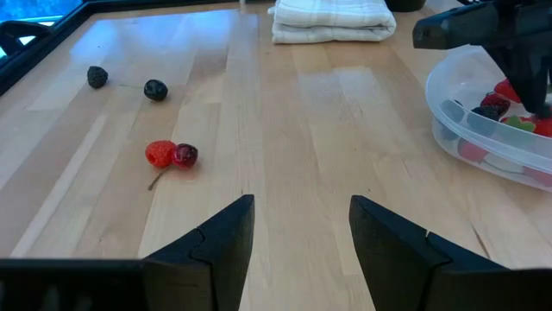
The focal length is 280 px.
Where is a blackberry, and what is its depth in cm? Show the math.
Pixel: (97, 74)
Edges: (97, 66), (97, 88)
Apparent size = 88 - 66 = 22 px
Physical size ≈ 2.7 cm
Depth = focal length · physical size / apparent size = 280 · 2.7 / 22 = 34.4 cm
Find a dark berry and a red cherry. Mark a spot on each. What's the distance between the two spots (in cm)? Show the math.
Dark berry: at (156, 90), depth ≈ 31.5 cm
Red cherry: at (185, 154), depth ≈ 23.9 cm
Gap in the image plane ≈ 9.4 cm
Depth gap = 31.5 - 23.9 = 7.6 cm
Distance = √(gap in the image plane² + depth gap²) = √(9.4² + 7.6²) = 12.1 cm
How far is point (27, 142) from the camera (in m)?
0.282
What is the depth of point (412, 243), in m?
0.067
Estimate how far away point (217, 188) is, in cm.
23.1
